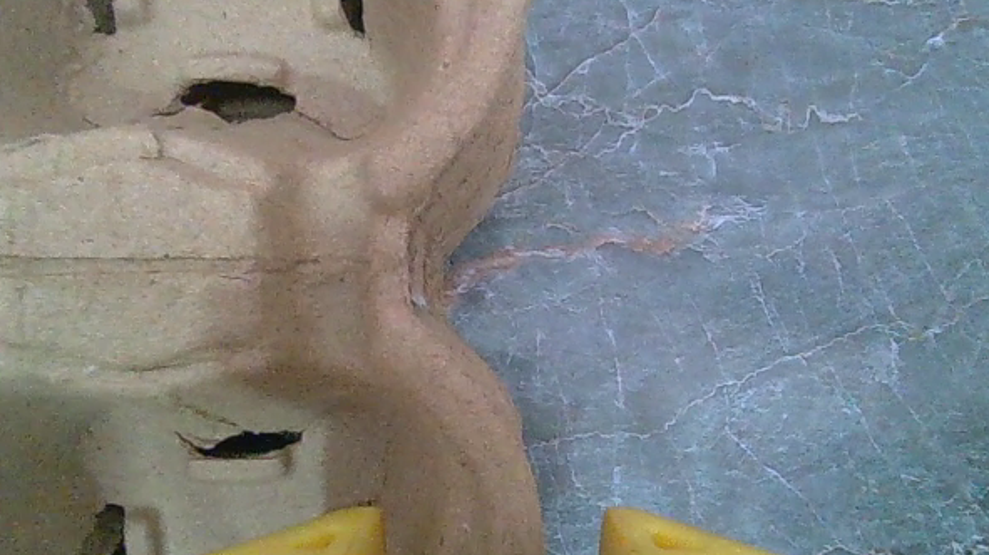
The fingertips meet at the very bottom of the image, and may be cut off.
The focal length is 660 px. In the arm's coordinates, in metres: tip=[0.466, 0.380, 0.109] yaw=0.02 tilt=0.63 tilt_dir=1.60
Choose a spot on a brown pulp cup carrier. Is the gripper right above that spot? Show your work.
Brown pulp cup carrier: at (203, 199)
Where the gripper would land: (496, 539)
Gap right in the picture ≈ -0.036 m
Gap up in the picture ≈ 0.045 m
Picture right, in the arm's axes = (cos(yaw), sin(yaw)) = (cos(0.02), sin(0.02)) = (1.000, 0.020)
Picture up, in the arm's axes = (-sin(yaw), cos(yaw)) = (-0.020, 1.000)
Move = gap right * picture right + gap up * picture up = -0.036 * (1.000, 0.020) + 0.045 * (-0.020, 1.000) = (-0.037, 0.044) m
Goal = tip + move = (0.466, 0.380) + (-0.037, 0.044) = (0.429, 0.424) m
Distance to move = sqrt((-0.037)^2 + 0.044^2) = 0.057 m
Lined up (within 0.02 m)? 0.057 >= 0.02, so no
